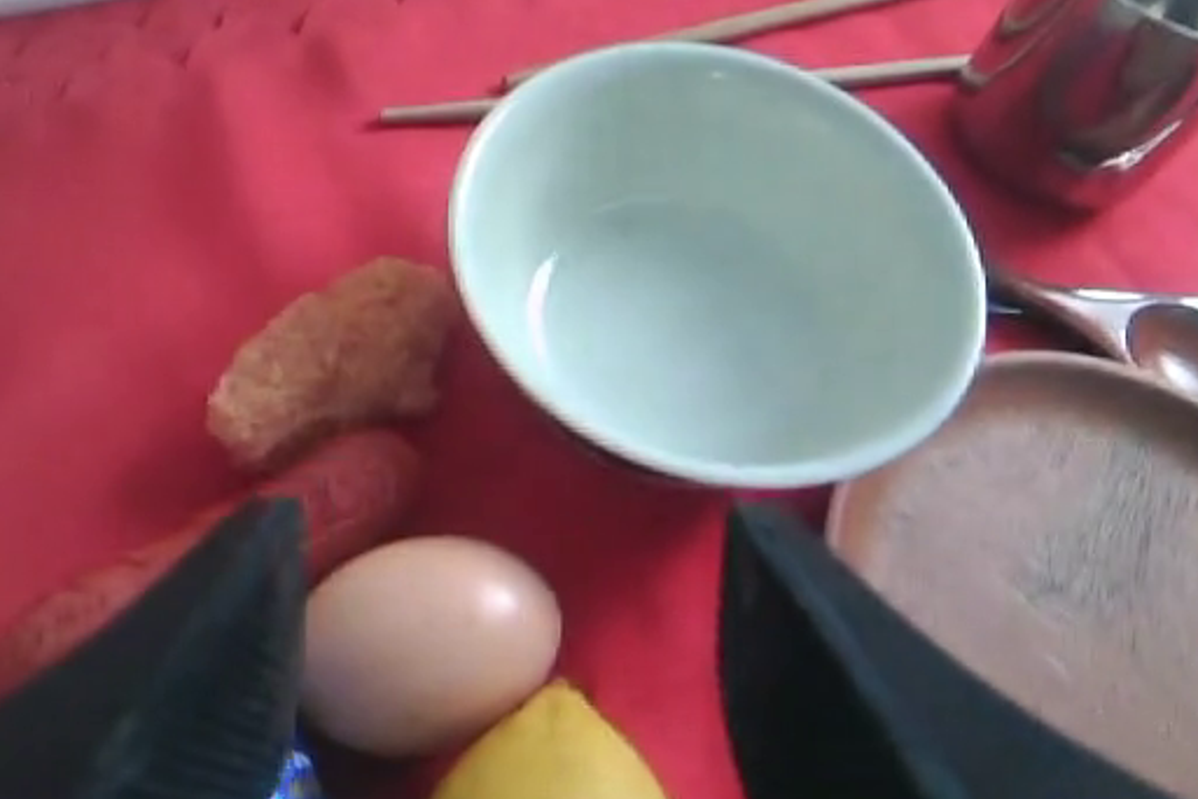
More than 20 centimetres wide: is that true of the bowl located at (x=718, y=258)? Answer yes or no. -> No
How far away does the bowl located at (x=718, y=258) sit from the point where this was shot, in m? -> ~0.323 metres
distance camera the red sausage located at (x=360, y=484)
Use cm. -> ~25.4 centimetres
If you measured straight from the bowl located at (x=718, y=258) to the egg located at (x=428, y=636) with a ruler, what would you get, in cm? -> ~14.3 centimetres
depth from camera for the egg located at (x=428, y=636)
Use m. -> ~0.227 metres
